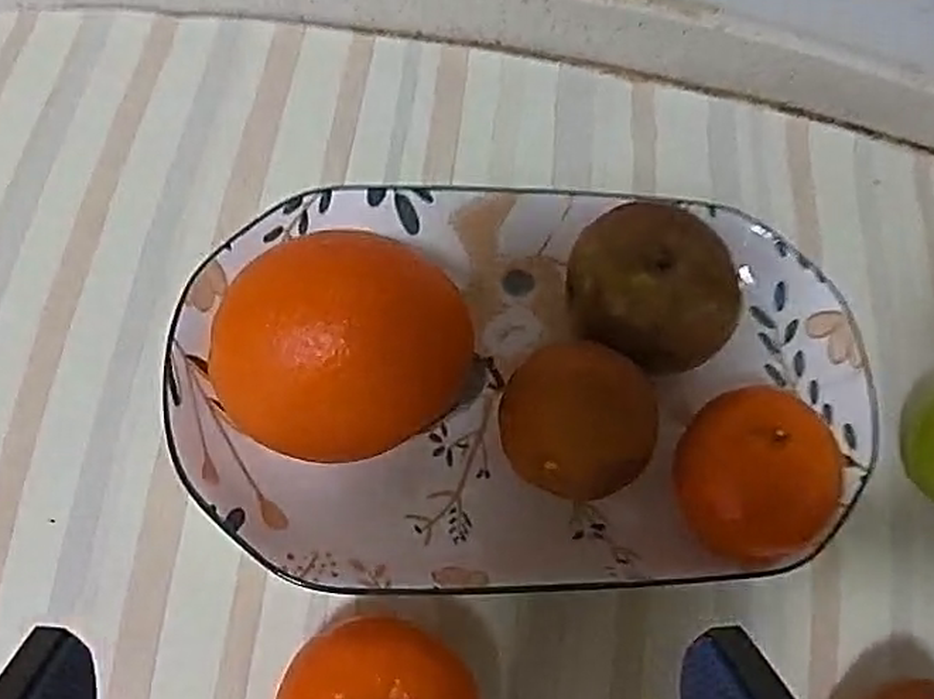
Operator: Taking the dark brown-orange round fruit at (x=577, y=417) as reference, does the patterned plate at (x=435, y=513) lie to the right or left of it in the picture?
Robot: left
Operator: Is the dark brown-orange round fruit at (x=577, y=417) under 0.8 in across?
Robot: Nope
